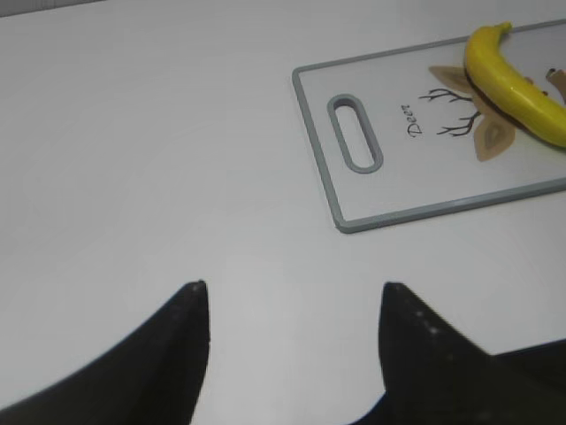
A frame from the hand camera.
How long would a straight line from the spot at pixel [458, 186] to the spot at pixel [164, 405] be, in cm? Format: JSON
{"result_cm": 40.0}
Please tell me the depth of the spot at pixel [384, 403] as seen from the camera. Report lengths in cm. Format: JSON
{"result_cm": 33.9}
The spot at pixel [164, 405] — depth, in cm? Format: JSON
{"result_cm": 8.4}
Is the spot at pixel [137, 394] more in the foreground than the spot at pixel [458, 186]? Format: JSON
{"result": true}
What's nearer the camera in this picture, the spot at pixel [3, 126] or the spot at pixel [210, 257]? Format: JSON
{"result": "spot at pixel [210, 257]"}
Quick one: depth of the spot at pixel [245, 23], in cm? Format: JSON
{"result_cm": 58.7}
